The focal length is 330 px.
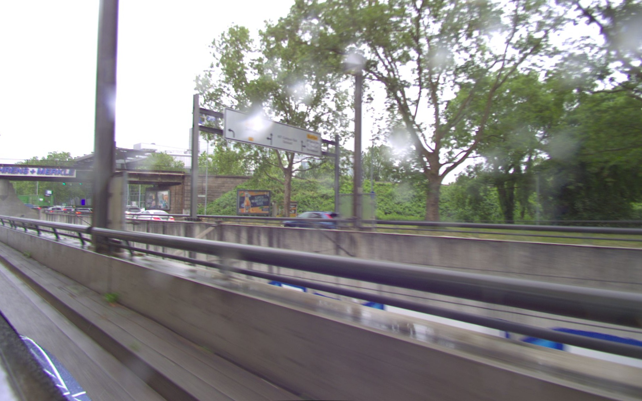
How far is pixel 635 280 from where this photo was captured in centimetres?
687

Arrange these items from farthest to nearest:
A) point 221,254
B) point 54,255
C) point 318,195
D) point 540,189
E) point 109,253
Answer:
point 318,195 > point 540,189 > point 109,253 > point 221,254 > point 54,255

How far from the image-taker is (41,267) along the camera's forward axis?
7503 millimetres

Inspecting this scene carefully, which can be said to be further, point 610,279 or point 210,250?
point 210,250

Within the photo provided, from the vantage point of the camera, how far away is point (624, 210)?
27.2 m

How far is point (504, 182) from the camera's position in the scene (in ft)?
111

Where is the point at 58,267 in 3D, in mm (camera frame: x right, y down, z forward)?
(-5105, 1311, 6620)

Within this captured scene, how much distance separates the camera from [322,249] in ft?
40.3

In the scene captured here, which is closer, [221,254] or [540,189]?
[221,254]

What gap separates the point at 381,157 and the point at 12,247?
63273 millimetres

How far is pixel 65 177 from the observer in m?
43.5

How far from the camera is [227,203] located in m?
42.7

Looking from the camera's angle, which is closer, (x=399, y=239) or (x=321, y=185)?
(x=399, y=239)

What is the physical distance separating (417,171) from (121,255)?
76.7 ft

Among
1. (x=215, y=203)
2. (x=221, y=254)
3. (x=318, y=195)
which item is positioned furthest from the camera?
(x=318, y=195)

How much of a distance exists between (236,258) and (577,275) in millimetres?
12777

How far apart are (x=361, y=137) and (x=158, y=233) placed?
51.7 feet

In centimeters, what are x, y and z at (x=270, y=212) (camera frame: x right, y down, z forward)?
(-536, 147, 3913)

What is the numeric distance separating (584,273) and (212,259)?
49.2 ft

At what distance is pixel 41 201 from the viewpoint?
74356 millimetres

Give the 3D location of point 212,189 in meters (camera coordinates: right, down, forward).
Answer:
(-14.97, -1.32, 48.01)

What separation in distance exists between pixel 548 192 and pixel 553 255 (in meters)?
27.5

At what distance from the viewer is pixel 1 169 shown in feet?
137
